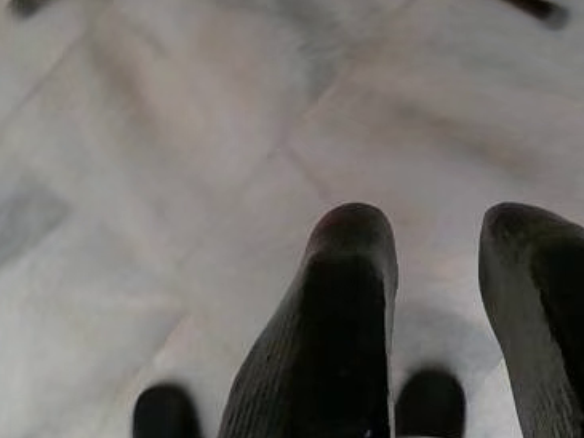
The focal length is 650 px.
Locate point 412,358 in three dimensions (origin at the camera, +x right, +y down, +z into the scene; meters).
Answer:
(0.124, 0.143, 0.657)

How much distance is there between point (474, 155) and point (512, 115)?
0.198 ft

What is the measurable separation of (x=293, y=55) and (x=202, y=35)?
0.114m

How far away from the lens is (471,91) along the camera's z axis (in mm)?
674

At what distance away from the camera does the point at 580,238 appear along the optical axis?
76mm

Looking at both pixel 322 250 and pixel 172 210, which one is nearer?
pixel 322 250

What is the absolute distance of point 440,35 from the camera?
69.2cm

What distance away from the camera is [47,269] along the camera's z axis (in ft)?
2.481

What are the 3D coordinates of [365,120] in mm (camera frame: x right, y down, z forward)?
(82, -107, 697)

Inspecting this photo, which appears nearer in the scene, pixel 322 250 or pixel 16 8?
pixel 322 250

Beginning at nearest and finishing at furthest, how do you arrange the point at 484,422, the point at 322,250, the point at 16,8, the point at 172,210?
1. the point at 322,250
2. the point at 484,422
3. the point at 172,210
4. the point at 16,8

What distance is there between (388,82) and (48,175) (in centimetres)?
40.1

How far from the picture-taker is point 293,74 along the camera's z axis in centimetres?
72.4

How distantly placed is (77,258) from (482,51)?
1.645ft

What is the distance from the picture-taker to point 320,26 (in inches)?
28.57

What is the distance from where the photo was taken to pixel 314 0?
73.3cm

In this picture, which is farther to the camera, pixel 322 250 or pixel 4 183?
pixel 4 183

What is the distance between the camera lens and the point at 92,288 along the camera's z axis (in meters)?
0.741

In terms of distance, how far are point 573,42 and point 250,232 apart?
0.409m

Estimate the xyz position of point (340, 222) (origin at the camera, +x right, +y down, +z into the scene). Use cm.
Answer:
(0.7, 0.1, 9.0)

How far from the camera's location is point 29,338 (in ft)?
2.459

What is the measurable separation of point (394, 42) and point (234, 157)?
8.64 inches

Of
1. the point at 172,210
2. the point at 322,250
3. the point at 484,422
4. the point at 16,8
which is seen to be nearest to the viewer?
the point at 322,250
